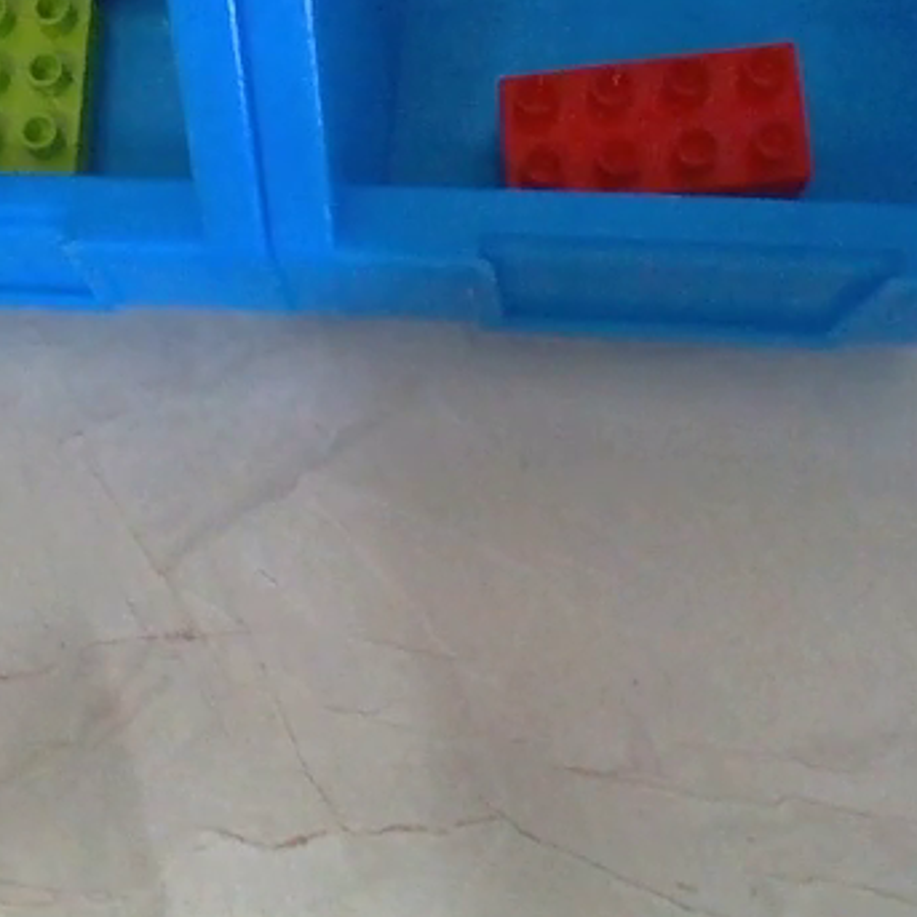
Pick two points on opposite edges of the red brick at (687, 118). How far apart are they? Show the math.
True span ≈ 6.4 cm
Opposite edges: (501, 118), (806, 118)
Span in the image = 806 − 501 = 305 px
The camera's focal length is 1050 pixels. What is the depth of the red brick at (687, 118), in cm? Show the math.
Distance from the camera = focal length × true span / span in the image = 1050 × 6.4 / 305 = 22.0 cm
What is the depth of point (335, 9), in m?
0.179
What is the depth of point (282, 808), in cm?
24.1
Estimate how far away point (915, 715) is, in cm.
22.6
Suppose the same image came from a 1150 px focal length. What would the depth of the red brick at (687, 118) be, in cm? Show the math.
Distance from the camera = focal length × true span / span in the image = 1150 × 6.4 / 305 = 24.1 cm
